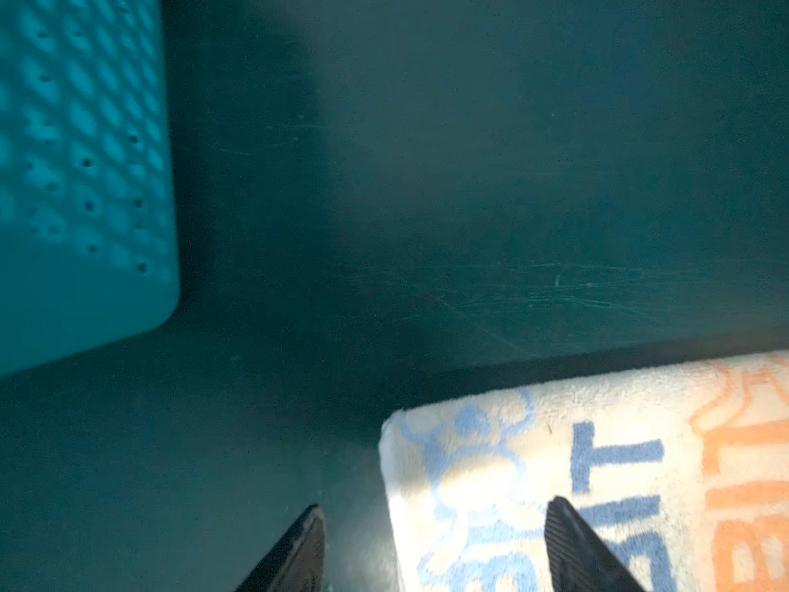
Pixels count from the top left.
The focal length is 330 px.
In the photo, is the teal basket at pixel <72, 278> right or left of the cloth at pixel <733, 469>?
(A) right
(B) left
B
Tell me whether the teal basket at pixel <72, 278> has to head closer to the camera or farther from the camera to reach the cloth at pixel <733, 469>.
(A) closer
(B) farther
B
